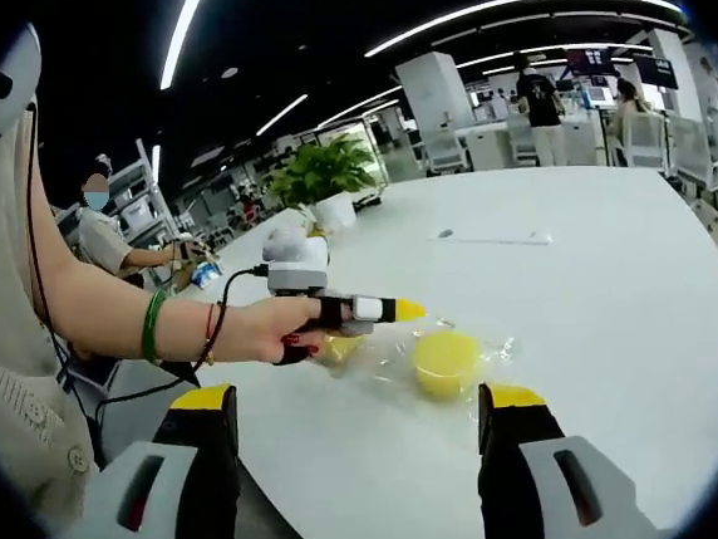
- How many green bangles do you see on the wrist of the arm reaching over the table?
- There is one green bangle on that wrist.
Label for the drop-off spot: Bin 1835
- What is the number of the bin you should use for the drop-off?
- The bin number is 1835.
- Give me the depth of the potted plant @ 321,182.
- 32.5 inches
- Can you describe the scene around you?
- I'm over a white table in a large office with a dark ceiling and bright strip lights. A person wearing a device on their hand is reaching over the table near a round yellow object and some clear plastic wrapping. Behind them are a leafy green plant, white chairs, desks and several people.
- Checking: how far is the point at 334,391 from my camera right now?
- 12.9 inches
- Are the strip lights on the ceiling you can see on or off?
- The strip lights are on.
